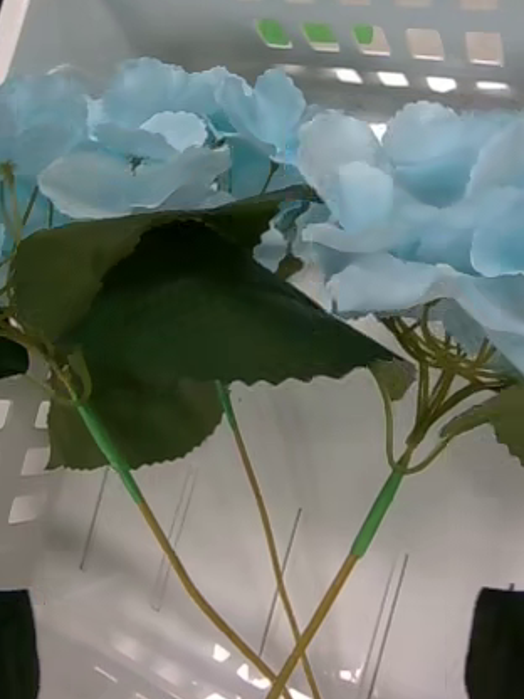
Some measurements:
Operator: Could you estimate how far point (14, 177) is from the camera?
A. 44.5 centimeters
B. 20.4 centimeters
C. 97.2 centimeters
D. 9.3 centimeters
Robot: B
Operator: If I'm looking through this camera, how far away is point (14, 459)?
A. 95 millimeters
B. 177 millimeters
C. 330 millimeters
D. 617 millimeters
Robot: C
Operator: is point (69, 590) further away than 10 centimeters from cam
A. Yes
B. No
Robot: A
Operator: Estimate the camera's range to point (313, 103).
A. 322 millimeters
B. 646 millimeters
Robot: A
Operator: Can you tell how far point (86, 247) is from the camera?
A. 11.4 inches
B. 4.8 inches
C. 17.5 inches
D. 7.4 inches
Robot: D
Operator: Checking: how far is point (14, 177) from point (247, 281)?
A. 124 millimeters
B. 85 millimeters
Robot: B
